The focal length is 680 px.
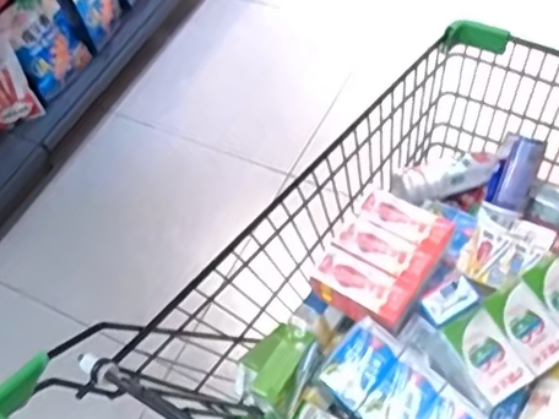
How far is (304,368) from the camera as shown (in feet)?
2.970

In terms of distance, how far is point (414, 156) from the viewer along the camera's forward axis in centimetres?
118.8

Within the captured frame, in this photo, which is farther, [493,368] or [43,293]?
[43,293]

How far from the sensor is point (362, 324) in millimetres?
885

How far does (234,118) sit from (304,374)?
127.0cm

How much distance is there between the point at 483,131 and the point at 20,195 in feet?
4.007

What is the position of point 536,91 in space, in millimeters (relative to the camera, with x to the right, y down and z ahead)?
(393, -181, 1065)

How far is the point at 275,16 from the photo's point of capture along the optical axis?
2.041m

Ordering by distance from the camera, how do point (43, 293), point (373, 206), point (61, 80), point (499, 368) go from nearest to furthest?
point (499, 368) → point (373, 206) → point (43, 293) → point (61, 80)

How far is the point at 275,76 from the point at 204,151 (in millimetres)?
430

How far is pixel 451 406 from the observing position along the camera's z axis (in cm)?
84.9

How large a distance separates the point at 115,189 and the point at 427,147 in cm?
91.1

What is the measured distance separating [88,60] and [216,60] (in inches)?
14.93

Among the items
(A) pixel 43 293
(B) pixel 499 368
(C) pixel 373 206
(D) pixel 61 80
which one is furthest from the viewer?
(D) pixel 61 80

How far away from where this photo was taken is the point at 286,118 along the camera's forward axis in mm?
2070

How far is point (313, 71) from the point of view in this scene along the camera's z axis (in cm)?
206.2

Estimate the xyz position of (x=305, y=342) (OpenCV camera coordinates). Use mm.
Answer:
(35, 176, 902)

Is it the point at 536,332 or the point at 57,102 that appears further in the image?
the point at 57,102

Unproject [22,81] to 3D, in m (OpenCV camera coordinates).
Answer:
(-0.697, -0.348, 1.818)

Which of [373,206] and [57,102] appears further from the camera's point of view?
[57,102]

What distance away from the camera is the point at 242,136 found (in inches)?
81.35

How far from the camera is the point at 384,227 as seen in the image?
946mm

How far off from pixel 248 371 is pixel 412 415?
220mm
